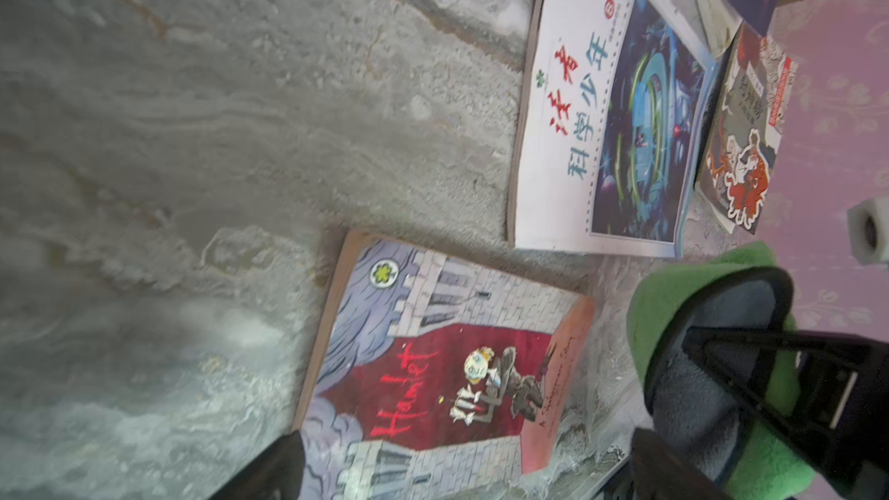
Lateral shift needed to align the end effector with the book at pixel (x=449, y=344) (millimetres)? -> 10 left
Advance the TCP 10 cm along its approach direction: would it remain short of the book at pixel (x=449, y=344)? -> no
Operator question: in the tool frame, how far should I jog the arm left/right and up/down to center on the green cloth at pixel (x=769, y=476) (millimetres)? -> 166 right / 97 down
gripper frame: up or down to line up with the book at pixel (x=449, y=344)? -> down
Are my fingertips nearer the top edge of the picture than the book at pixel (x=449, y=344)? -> no
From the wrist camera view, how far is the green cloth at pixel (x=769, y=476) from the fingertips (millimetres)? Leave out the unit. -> 199
